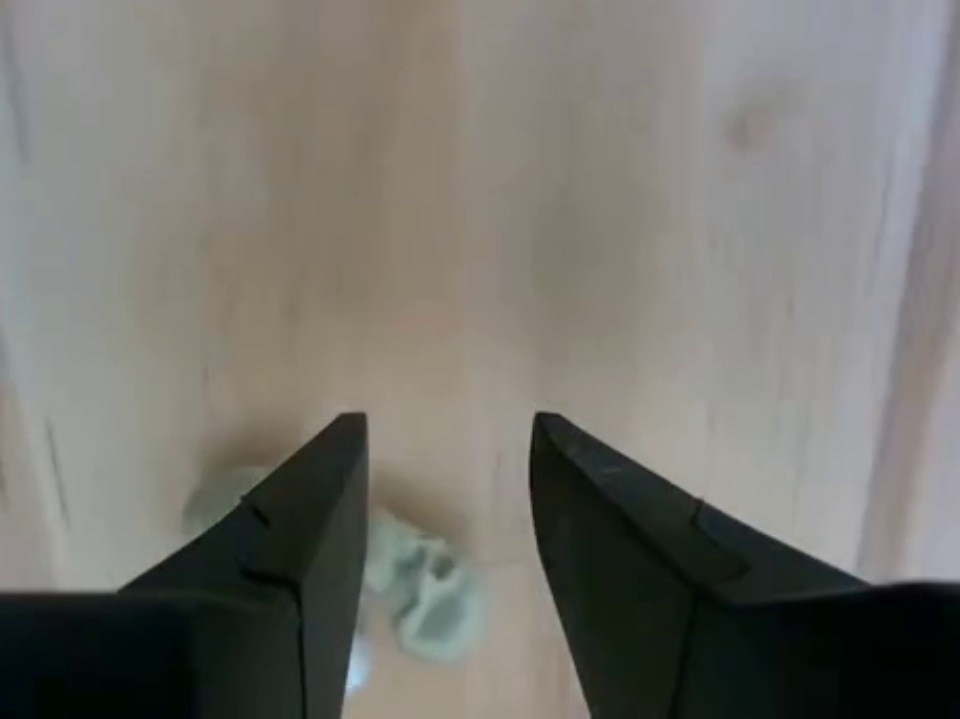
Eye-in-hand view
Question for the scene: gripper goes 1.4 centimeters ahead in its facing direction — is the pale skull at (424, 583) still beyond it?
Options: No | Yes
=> Yes
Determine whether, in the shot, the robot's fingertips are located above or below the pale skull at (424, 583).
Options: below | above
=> above
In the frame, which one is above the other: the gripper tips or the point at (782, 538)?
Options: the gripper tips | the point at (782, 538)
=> the gripper tips
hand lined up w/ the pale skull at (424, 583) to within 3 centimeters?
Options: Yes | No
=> No
